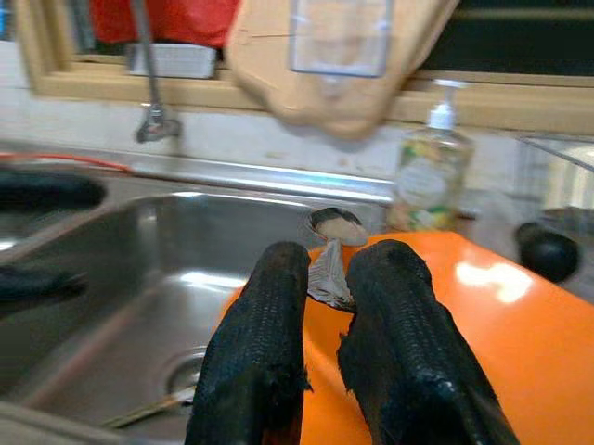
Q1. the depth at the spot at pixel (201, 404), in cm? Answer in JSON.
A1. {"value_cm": 5.7}

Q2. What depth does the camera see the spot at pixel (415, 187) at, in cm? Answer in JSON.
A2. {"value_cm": 44.1}

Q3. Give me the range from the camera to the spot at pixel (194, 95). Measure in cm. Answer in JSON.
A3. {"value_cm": 62.3}

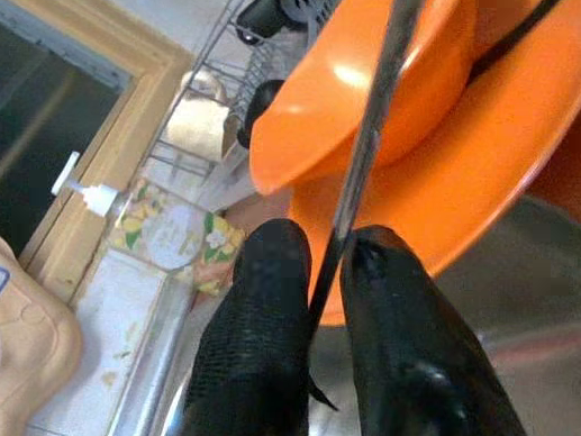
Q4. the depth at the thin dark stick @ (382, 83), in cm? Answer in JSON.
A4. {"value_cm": 7.3}

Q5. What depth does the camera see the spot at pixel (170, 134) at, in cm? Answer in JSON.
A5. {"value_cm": 54.5}

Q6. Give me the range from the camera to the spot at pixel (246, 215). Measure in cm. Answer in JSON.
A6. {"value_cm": 49.6}

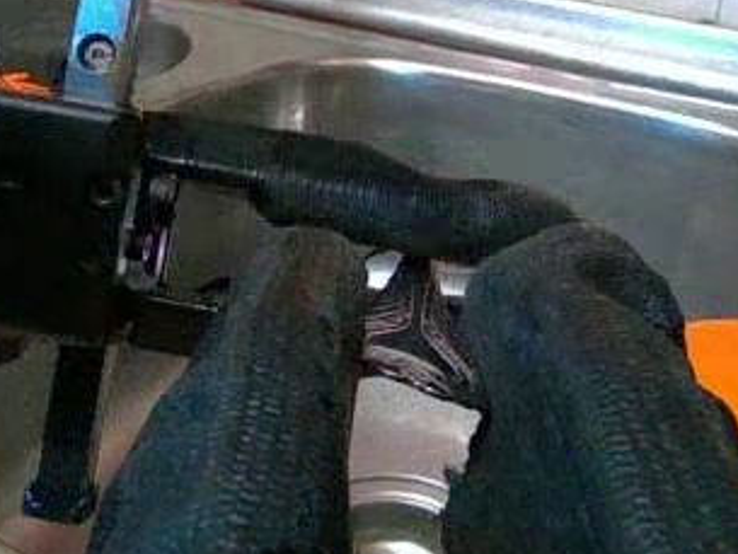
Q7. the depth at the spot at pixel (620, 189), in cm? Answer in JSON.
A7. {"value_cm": 51.4}

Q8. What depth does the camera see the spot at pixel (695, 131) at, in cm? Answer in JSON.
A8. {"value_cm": 48.9}

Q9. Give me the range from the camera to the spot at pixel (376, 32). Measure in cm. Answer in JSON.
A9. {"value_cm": 60.9}

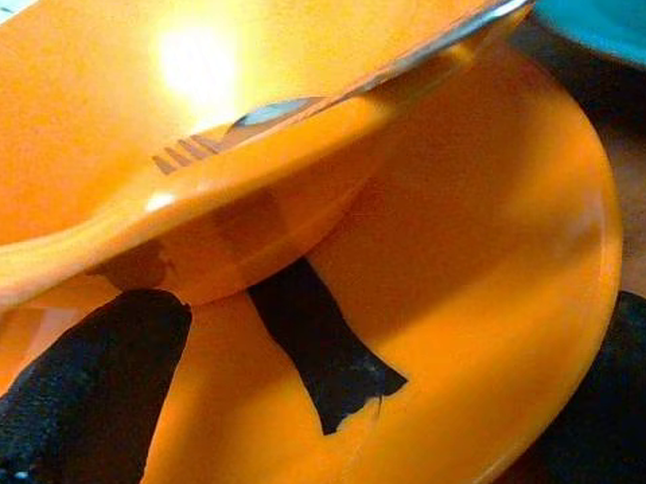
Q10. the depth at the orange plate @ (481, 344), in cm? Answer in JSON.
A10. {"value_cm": 9.4}

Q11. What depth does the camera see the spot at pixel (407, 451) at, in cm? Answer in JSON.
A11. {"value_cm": 8.5}

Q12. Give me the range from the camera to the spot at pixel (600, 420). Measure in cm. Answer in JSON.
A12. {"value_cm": 7.5}

